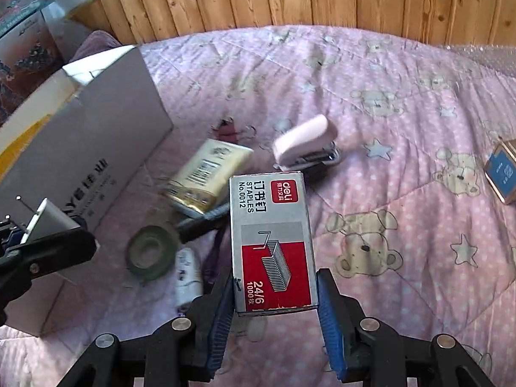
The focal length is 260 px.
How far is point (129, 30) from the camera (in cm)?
56.5
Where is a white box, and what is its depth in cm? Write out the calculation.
Location: (273, 265)
Edges: (232, 246), (311, 240)
Size in the image = √((311 - 232)² + (246 - 240)²) = 79 px
True size ≈ 3.6 cm
Distance from the camera = focal length × true size / size in the image = 260 × 3.6 / 79 = 11.8 cm
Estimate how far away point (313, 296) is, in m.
0.107
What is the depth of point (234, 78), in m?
0.349
